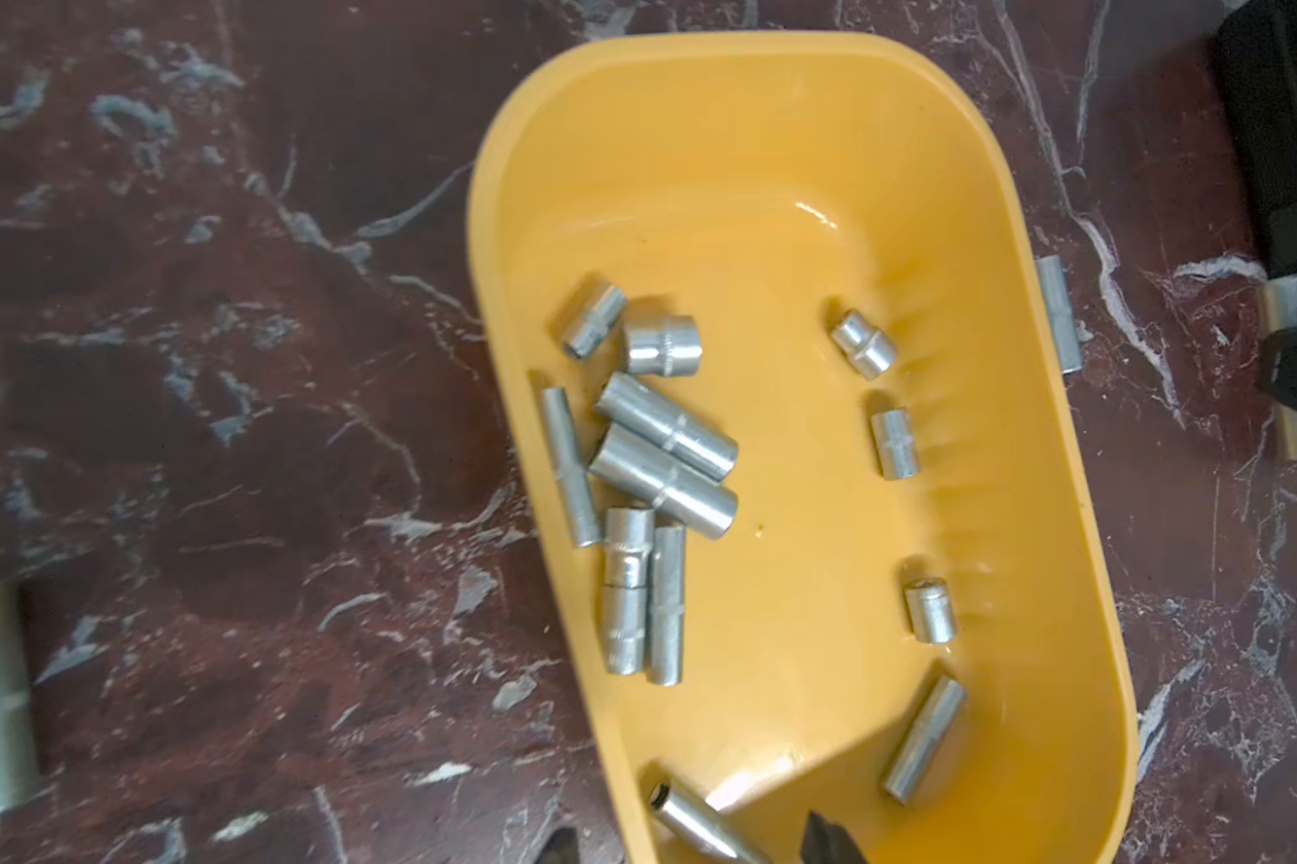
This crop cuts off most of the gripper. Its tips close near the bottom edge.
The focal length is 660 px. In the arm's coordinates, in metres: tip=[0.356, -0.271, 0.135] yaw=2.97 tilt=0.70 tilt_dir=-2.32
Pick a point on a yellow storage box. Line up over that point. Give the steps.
Yellow storage box: at (774, 156)
Where the gripper would land: (599, 757)
Error right in the image: about 0.070 m
Error up in the image: about 0.163 m
Image right, in the arm's axes = (cos(yaw), sin(yaw)) = (cos(2.97), sin(2.97)) = (-0.985, 0.171)
Image up, in the arm's axes = (-sin(yaw), cos(yaw)) = (-0.171, -0.985)
Move = error right * image right + error up * image up = 0.070 * (-0.985, 0.171) + 0.163 * (-0.171, -0.985) = (-0.097, -0.149) m
Target = tip + move = (0.356, -0.271) + (-0.097, -0.149) = (0.259, -0.420) m
Length of the move = sqrt((-0.097)^2 + (-0.149)^2) = 0.178 m
Lined up already (within 0.02 m)? 0.178 >= 0.02, so no
